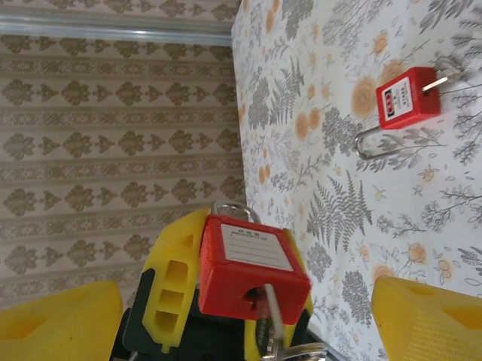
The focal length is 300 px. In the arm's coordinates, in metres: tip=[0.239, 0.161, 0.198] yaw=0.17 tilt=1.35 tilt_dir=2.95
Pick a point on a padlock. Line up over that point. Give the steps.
Padlock: at (246, 255)
Spot straight below the gripper: (266, 289)
Offset right in the picture ≈ -0.017 m
Offset up in the picture ≈ 0.006 m
Picture right, in the arm's axes = (cos(yaw), sin(yaw)) = (cos(0.17), sin(0.17)) = (0.986, 0.169)
Picture up, in the arm's axes = (-sin(yaw), cos(yaw)) = (-0.169, 0.986)
Move = offset right · picture right + offset up · picture up = -0.017 · (0.986, 0.169) + 0.006 · (-0.169, 0.986) = (-0.018, 0.003) m
New position = tip + move = (0.239, 0.161) + (-0.018, 0.003) = (0.221, 0.164) m
Distance to move = √((-0.018)² + 0.003²) = 0.018 m
Lined up already (within 0.02 m)? 0.018 < 0.02, so yes
